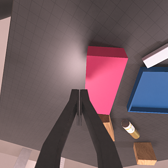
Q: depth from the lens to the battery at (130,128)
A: That's 26.7 centimetres.
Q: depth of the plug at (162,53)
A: That's 14.8 centimetres.
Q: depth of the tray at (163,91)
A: That's 19.9 centimetres.
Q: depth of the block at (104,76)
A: That's 15.5 centimetres.
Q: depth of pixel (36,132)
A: That's 38.2 centimetres.
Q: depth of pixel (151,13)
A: That's 12.6 centimetres.
